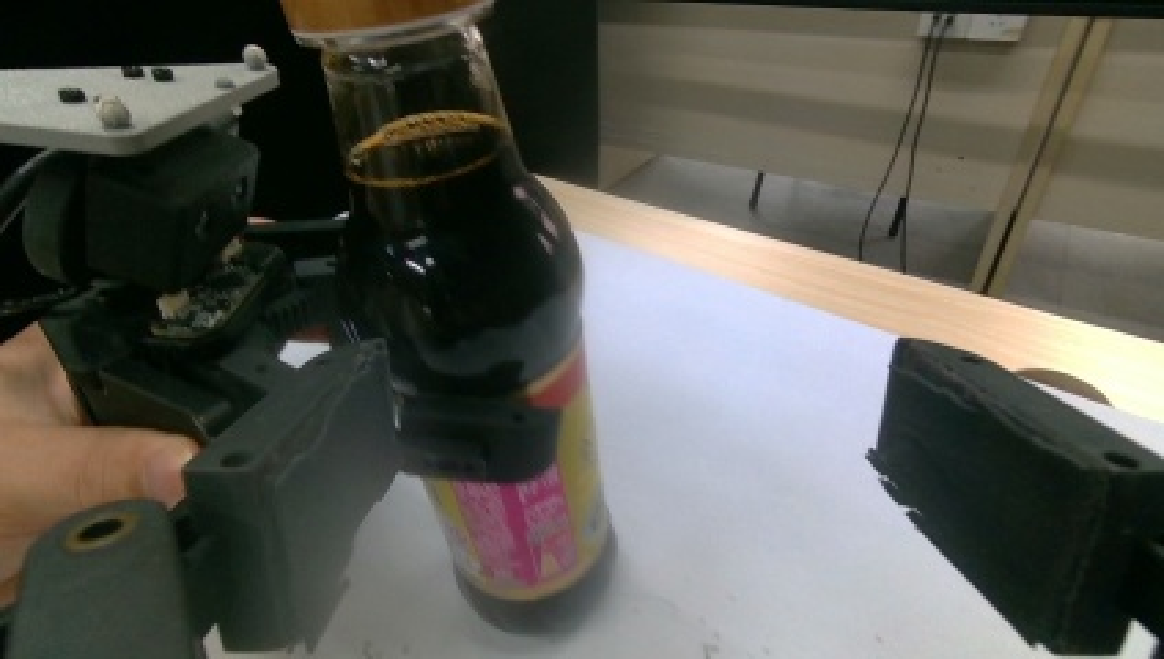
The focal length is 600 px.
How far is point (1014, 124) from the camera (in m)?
1.173
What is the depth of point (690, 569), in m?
0.248
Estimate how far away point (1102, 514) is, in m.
0.061
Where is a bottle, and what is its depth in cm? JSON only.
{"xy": [459, 264], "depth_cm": 13.4}
